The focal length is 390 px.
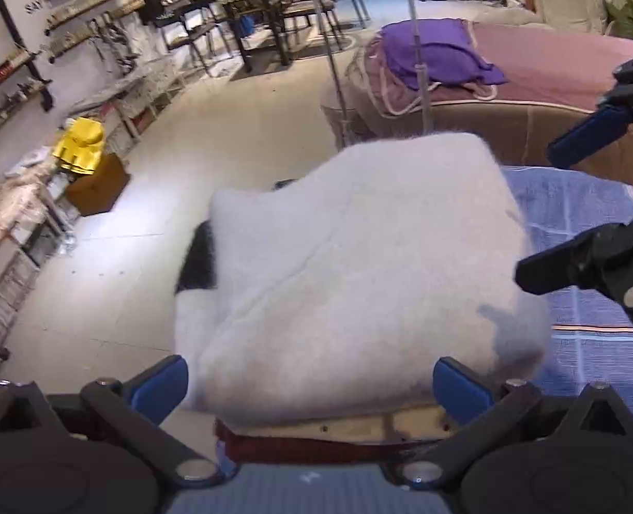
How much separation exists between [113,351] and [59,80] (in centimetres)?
218.0

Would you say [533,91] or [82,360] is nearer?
[533,91]

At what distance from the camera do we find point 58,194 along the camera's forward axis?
2110 mm

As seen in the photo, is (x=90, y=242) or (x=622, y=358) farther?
(x=90, y=242)

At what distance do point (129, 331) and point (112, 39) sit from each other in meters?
2.75

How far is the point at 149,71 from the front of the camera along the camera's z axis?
2898 millimetres

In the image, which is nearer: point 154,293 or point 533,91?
point 533,91

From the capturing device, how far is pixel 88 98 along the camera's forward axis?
253.0 centimetres

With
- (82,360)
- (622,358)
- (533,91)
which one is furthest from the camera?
(82,360)

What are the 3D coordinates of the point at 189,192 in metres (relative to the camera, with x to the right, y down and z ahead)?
(-0.751, -0.389, 2.221)

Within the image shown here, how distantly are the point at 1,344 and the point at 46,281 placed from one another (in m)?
0.50

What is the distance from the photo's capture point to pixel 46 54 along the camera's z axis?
6.895 feet

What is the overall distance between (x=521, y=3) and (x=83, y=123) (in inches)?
166.17

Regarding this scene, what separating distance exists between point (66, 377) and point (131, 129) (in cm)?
201.9

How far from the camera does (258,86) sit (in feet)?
10.04

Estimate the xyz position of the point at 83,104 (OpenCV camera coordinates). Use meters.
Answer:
(-1.740, -1.174, 2.410)

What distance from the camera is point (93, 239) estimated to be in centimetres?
213.8

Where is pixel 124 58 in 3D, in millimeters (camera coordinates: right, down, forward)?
(-1717, -1829, 2916)

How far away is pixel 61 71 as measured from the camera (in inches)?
89.61

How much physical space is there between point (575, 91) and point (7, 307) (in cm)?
288.7

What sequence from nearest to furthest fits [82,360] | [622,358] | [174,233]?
[622,358] < [82,360] < [174,233]

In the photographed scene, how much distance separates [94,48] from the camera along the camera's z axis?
2564 millimetres

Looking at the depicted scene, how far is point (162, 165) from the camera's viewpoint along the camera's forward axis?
2.52m
